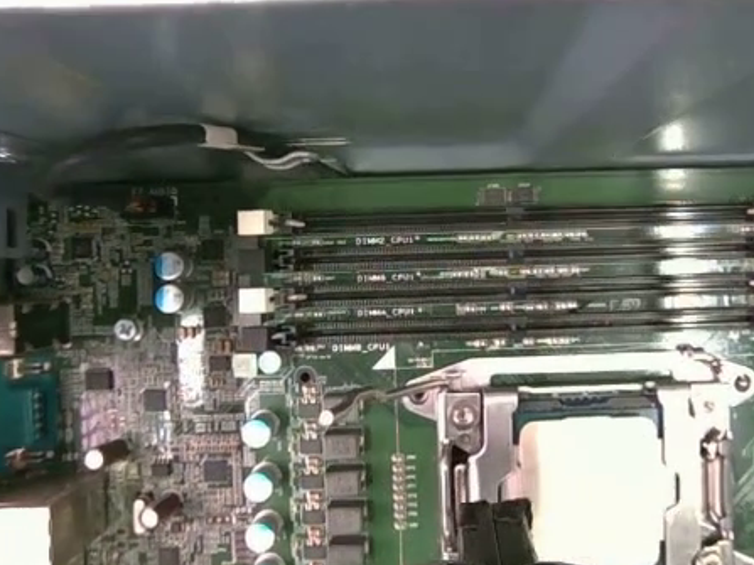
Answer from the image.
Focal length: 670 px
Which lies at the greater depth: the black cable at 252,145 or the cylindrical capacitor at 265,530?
The cylindrical capacitor.

